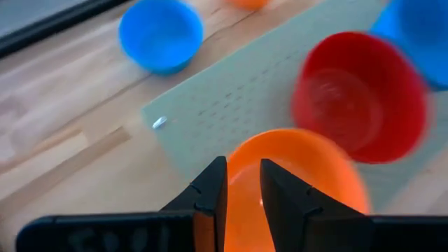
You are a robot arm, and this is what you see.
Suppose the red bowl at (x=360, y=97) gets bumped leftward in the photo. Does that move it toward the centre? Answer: yes
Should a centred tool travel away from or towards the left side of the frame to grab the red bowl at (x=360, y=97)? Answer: away from
